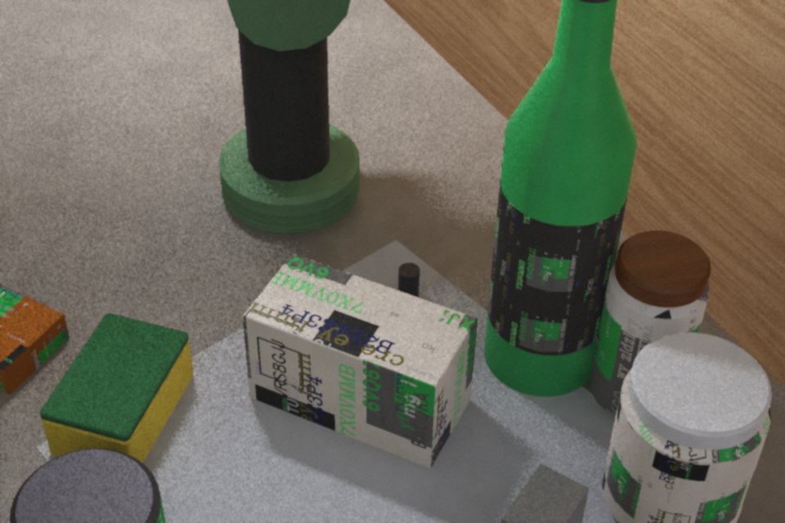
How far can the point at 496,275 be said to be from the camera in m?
0.803

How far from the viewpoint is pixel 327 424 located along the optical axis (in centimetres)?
81.7

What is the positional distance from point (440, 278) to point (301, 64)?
0.594 feet

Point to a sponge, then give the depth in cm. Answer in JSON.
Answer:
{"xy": [118, 388], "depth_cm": 78.8}

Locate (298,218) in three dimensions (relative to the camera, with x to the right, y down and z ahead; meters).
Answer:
(-0.069, -0.031, 0.941)

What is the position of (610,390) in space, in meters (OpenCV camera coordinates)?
(0.138, 0.081, 0.812)

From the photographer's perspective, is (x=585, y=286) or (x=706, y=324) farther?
(x=706, y=324)

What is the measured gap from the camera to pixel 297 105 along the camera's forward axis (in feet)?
2.950

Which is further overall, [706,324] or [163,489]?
[706,324]

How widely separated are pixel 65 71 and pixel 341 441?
470 mm

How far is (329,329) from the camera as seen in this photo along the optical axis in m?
0.776

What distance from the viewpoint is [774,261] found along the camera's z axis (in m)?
1.104

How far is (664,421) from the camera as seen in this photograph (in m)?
0.691

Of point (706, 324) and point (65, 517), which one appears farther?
point (706, 324)

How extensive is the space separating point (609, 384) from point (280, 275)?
218mm

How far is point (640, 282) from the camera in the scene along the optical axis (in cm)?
74.8

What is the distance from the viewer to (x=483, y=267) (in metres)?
0.931

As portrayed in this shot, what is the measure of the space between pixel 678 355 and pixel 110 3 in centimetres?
68.3
